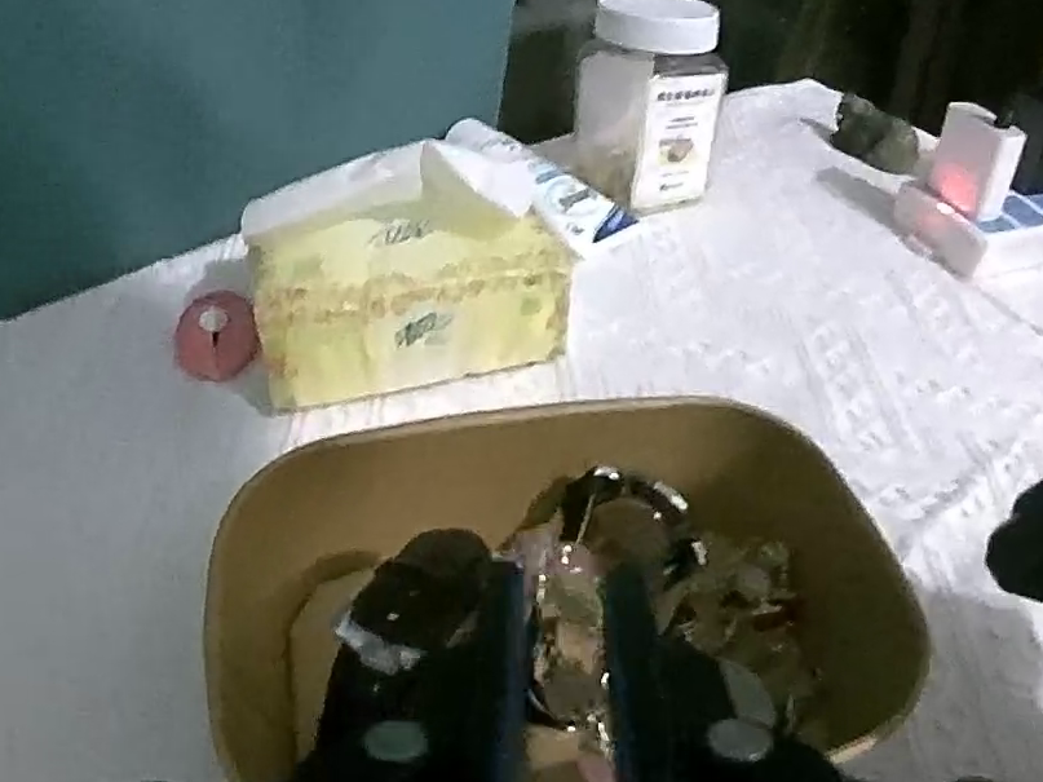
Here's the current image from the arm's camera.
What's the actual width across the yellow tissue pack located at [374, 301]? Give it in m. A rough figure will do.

Maybe 0.07m.

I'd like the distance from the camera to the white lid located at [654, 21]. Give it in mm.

Roughly 363mm.

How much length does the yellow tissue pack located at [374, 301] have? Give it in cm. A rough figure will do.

About 12cm, I think.

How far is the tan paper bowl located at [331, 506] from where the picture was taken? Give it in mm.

215mm.

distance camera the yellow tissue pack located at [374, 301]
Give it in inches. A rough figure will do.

About 11in.

